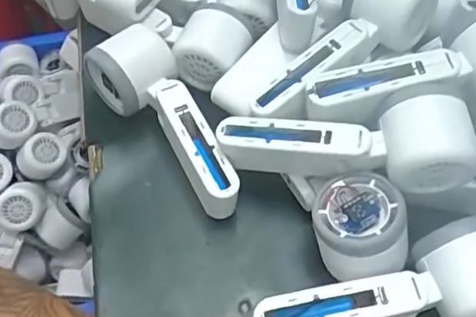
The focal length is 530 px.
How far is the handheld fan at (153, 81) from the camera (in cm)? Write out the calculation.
Edge pixels: (113, 35), (220, 219)
True size ≈ 15.8 cm
Apparent size = √((220 - 113)² + (219 - 35)²) = 213 px
Depth = focal length × true size / apparent size = 530 × 15.8 / 213 = 39.3 cm
